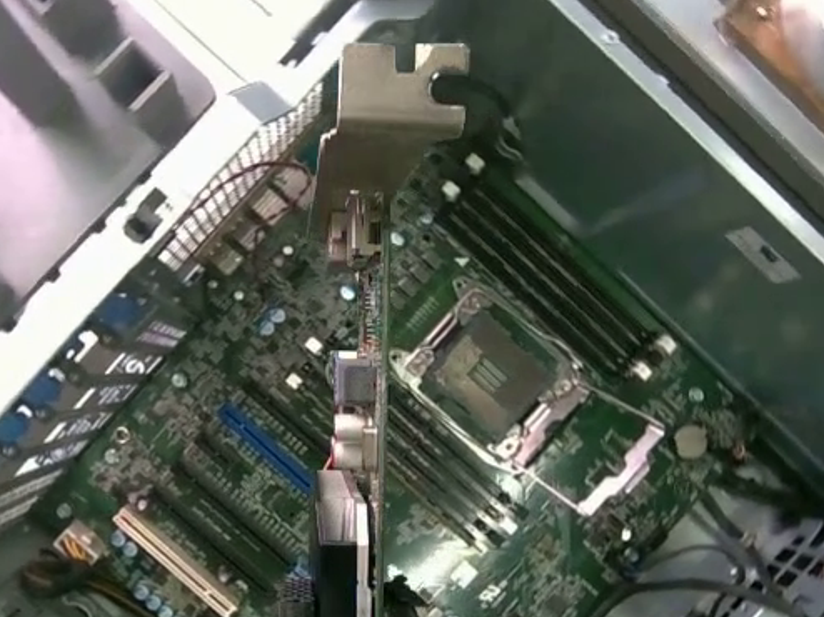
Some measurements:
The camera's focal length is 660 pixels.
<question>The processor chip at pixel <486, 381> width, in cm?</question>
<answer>6.0 centimeters.</answer>
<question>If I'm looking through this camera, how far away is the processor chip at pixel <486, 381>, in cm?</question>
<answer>37.7 centimeters.</answer>
